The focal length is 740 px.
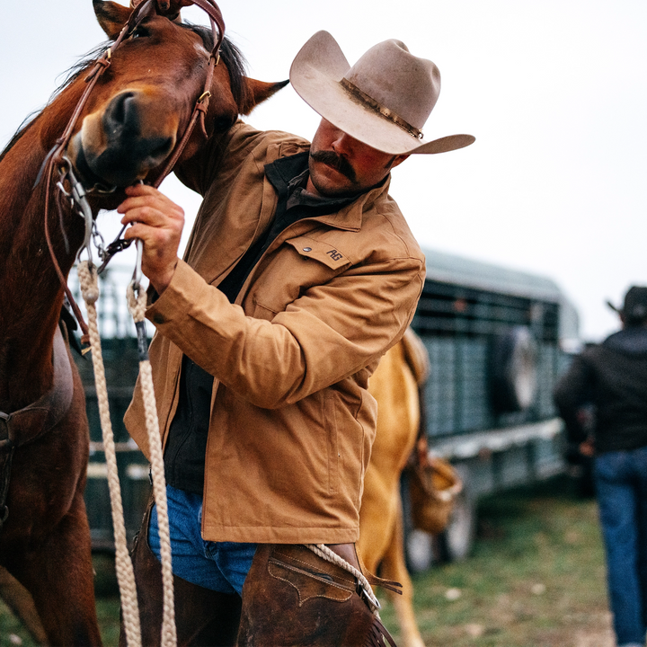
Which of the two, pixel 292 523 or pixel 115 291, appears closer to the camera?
pixel 292 523

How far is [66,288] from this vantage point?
5.30 ft

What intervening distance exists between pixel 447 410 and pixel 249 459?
5.07 metres

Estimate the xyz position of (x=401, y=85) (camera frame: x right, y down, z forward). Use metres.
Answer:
(0.18, -0.56, 1.75)

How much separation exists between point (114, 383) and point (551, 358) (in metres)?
6.26

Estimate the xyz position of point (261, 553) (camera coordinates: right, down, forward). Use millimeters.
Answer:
(-135, 496, 1604)

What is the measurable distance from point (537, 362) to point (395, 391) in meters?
4.69

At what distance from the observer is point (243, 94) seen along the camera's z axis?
1.89 meters

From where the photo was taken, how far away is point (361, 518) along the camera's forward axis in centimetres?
385

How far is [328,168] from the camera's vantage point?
1707mm

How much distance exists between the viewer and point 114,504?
131cm

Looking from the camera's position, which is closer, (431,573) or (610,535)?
(610,535)

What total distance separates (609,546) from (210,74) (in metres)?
3.62

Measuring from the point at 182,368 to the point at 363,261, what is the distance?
50 centimetres

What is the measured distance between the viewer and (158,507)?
1.27 meters

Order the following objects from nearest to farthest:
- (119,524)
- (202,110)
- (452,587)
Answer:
(119,524) < (202,110) < (452,587)

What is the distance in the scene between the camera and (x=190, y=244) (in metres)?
2.01

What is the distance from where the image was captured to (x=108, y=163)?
4.44 feet

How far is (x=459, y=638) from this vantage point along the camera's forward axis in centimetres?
447

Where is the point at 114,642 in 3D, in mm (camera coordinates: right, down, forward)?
(-1105, 1689, 3930)

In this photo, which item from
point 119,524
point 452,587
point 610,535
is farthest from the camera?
point 452,587

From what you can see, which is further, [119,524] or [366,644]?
[366,644]

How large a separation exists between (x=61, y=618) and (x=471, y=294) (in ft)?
19.7
